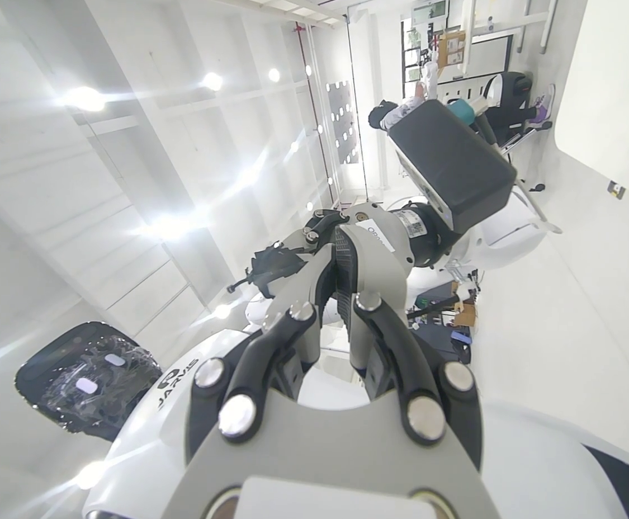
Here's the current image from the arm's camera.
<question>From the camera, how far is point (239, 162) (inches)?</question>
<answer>Roughly 166.4 in.</answer>
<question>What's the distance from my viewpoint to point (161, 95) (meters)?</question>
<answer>Roughly 3.149 m.</answer>
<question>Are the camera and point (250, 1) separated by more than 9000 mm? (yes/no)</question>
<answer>No.</answer>
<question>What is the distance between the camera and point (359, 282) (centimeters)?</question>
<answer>Roughly 10.2 cm.</answer>
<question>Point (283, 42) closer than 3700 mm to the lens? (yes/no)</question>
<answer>No.</answer>
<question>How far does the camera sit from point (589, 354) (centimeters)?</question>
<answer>Roughly 134.6 cm.</answer>
